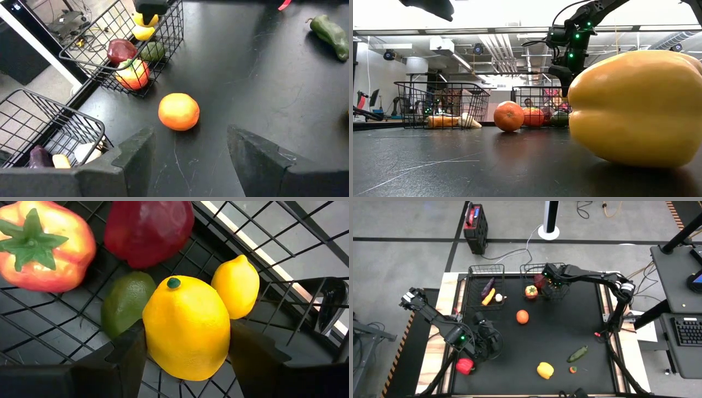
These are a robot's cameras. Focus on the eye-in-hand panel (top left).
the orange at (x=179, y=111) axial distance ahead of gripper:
19 cm
